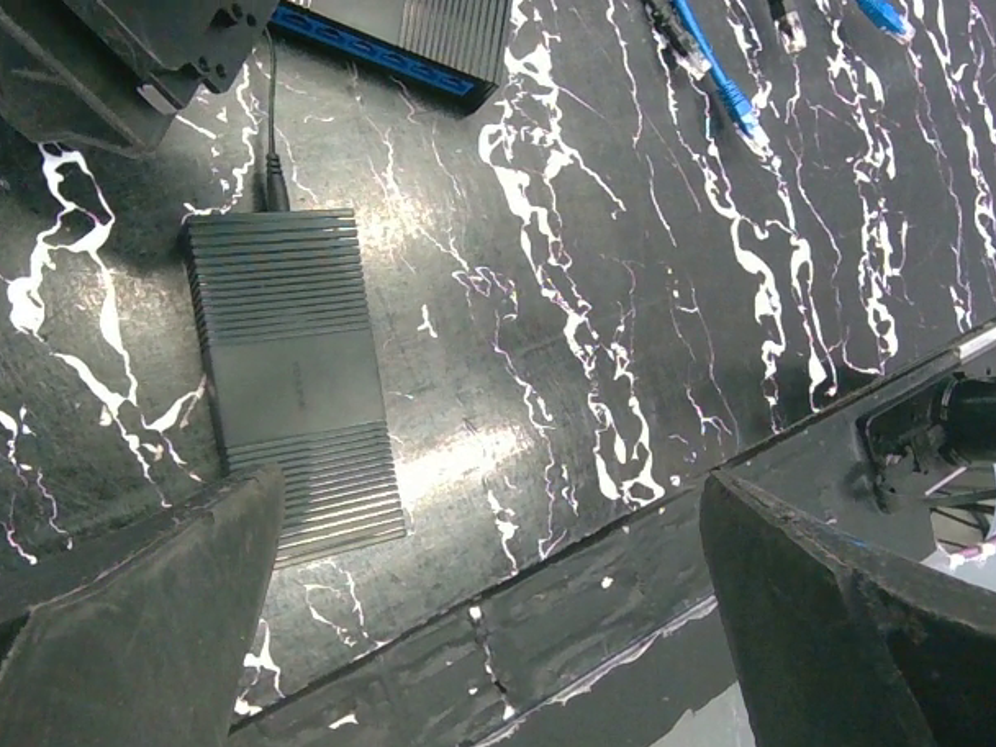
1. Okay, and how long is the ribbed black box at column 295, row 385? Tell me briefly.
Maybe 13.9cm.
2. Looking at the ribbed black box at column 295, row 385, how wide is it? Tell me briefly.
About 6.6cm, judging by the image.
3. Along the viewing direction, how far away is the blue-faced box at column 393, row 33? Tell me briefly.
About 30.4cm.
